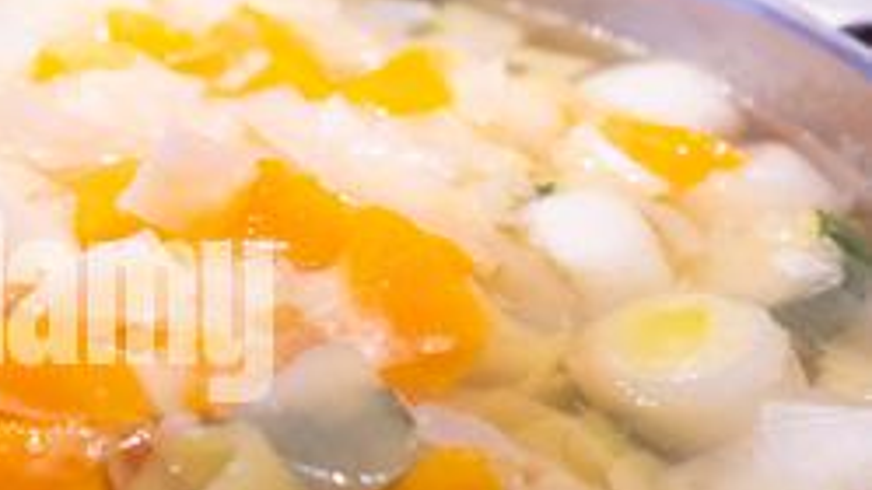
[request] How long is the white vegetable chunk at pixel 684,369 physically? Tell me briefly.
[reply] The longest measurement of the white vegetable chunk at pixel 684,369 is around 1.1 inches.
